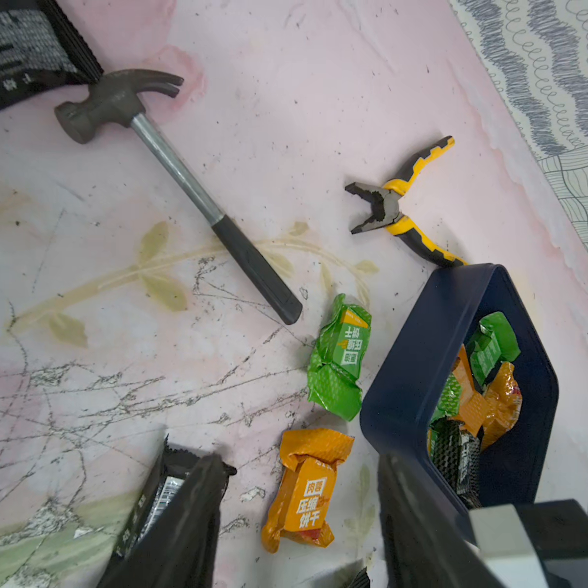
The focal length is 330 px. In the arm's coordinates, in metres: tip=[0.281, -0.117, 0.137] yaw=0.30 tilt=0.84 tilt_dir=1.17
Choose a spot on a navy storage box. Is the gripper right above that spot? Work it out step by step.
Navy storage box: at (402, 388)
Where the gripper would land: (181, 404)
Gap right in the image ≈ 0.159 m
Gap up in the image ≈ -0.002 m
Image right, in the arm's axes = (cos(yaw), sin(yaw)) = (cos(0.30), sin(0.30)) = (0.955, 0.296)
Image up, in the arm's axes = (-sin(yaw), cos(yaw)) = (-0.296, 0.955)
Move = gap right × image right + gap up × image up = 0.159 × (0.955, 0.296) + (-0.002) × (-0.296, 0.955) = (0.152, 0.045) m
Goal = tip + move = (0.281, -0.117) + (0.152, 0.045) = (0.433, -0.072) m
Length of the move = √(0.152² + 0.045²) = 0.159 m
Lined up (within 0.02 m)? 0.159 ≥ 0.02, so no
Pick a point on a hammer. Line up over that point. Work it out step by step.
Hammer: at (183, 169)
Where the gripper would land: (181, 404)
Gap right in the image ≈ -0.010 m
Gap up in the image ≈ 0.124 m
Image right, in the arm's axes = (cos(yaw), sin(yaw)) = (cos(0.30), sin(0.30)) = (0.955, 0.296)
Image up, in the arm's axes = (-sin(yaw), cos(yaw)) = (-0.296, 0.955)
Move = gap right × image right + gap up × image up = -0.010 × (0.955, 0.296) + 0.124 × (-0.296, 0.955) = (-0.046, 0.115) m
Goal = tip + move = (0.281, -0.117) + (-0.046, 0.115) = (0.235, -0.002) m
Length of the move = √((-0.046)² + 0.115²) = 0.124 m
Already lined up (within 0.02 m)? 0.124 ≥ 0.02, so no
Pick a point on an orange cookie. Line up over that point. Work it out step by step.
Orange cookie: at (303, 489)
Where the gripper would land: (181, 404)
Gap right in the image ≈ 0.074 m
Gap up in the image ≈ -0.055 m
Image right, in the arm's axes = (cos(yaw), sin(yaw)) = (cos(0.30), sin(0.30)) = (0.955, 0.296)
Image up, in the arm's axes = (-sin(yaw), cos(yaw)) = (-0.296, 0.955)
Move = gap right × image right + gap up × image up = 0.074 × (0.955, 0.296) + (-0.055) × (-0.296, 0.955) = (0.087, -0.031) m
Goal = tip + move = (0.281, -0.117) + (0.087, -0.031) = (0.368, -0.148) m
Length of the move = √(0.087² + (-0.031)²) = 0.092 m
Already lined up (within 0.02 m)? 0.092 ≥ 0.02, so no
